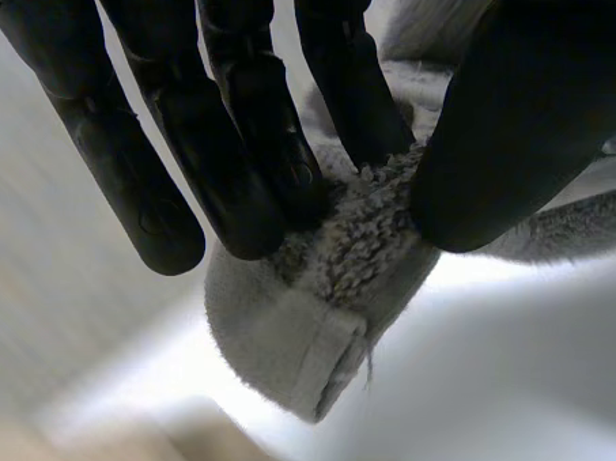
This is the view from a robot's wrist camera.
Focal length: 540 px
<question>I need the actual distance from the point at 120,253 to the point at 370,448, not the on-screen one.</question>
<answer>37.7 cm.</answer>
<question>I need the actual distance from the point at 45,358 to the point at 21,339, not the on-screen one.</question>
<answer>3.3 cm.</answer>
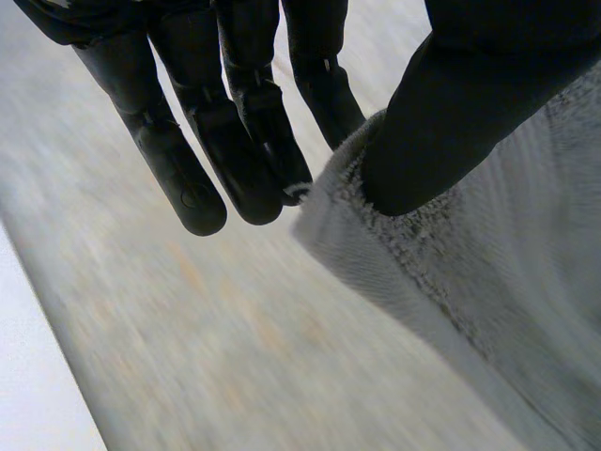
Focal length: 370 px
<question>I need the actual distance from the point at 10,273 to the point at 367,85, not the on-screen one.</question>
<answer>68.4 cm.</answer>
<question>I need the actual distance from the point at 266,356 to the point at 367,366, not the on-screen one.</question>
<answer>14.0 cm.</answer>
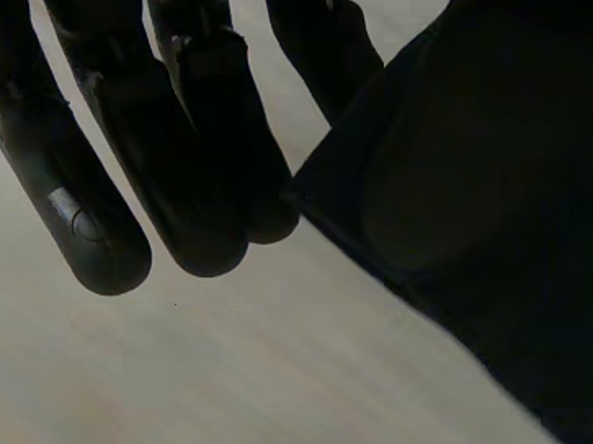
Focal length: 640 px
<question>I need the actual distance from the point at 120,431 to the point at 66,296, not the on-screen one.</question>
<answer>12.0 cm.</answer>
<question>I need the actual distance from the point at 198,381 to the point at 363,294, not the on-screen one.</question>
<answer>15.4 cm.</answer>
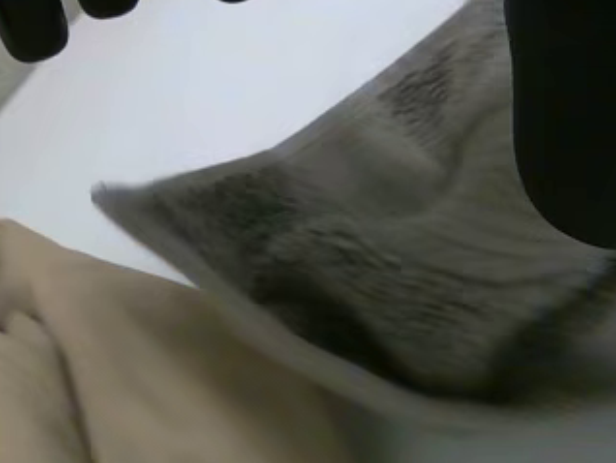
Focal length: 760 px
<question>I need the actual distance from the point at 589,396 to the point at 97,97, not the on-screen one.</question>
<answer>38.4 cm.</answer>
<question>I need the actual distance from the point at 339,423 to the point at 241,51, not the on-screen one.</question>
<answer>23.8 cm.</answer>
